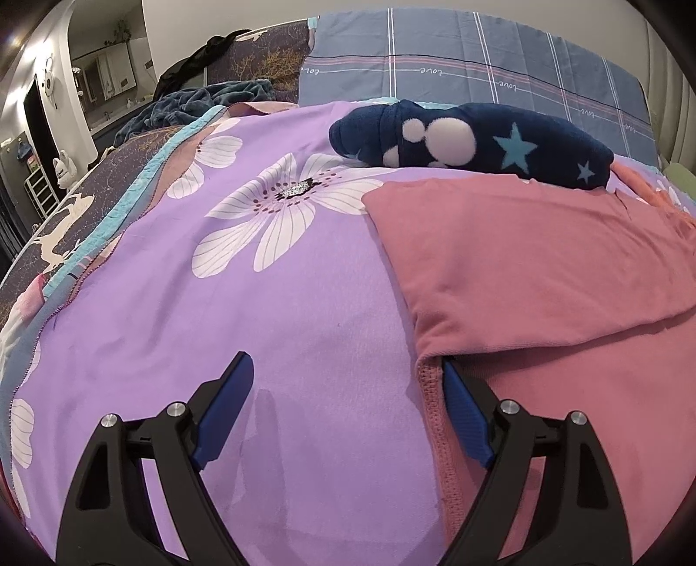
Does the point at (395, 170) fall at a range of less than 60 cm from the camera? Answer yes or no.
yes
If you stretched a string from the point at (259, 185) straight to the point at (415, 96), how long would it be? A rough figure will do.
57 cm
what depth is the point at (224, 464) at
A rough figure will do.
10 cm
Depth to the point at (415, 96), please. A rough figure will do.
59 cm
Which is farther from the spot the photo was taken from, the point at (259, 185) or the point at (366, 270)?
the point at (259, 185)
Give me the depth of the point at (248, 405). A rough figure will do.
12 cm
